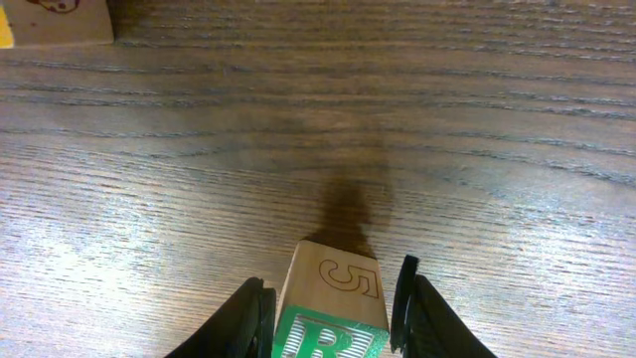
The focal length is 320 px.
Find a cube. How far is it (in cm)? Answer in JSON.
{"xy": [332, 326], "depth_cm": 8.0}
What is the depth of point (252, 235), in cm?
11.4
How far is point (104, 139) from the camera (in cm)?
10.4
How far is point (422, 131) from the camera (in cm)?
9.4
